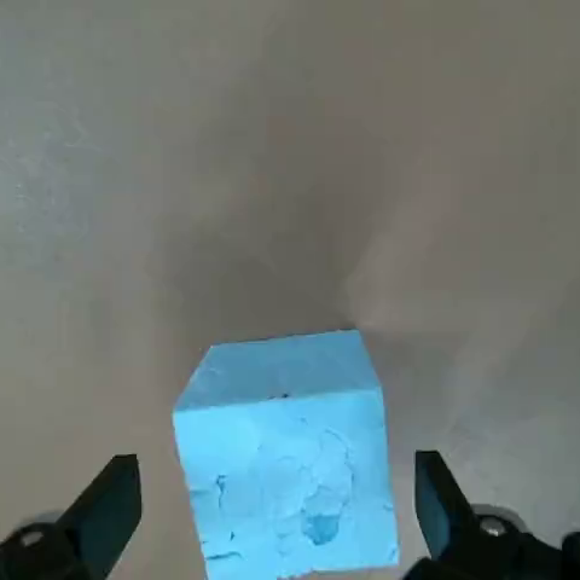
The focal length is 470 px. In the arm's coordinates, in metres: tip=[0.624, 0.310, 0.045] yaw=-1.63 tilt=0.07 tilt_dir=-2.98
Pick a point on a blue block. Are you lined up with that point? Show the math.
Blue block: pixel (289, 482)
Spot straight below the gripper: (281, 455)
Error right in the picture ≈ 0.003 m
Error up in the picture ≈ 0.004 m
Picture right, in the arm's axes = (cos(yaw), sin(yaw)) = (cos(-1.63), sin(-1.63)) = (-0.059, -0.998)
Picture up, in the arm's axes = (-sin(yaw), cos(yaw)) = (0.998, -0.059)
Move = error right · picture right + error up · picture up = 0.003 · (-0.059, -0.998) + 0.004 · (0.998, -0.059) = (0.004, -0.003) m
Goal = tip + move = (0.624, 0.310) + (0.004, -0.003) = (0.628, 0.307) m
Distance to move = √(0.004² + (-0.003)²) = 0.005 m
Lined up (within 0.02 m)? 0.005 < 0.02, so yes
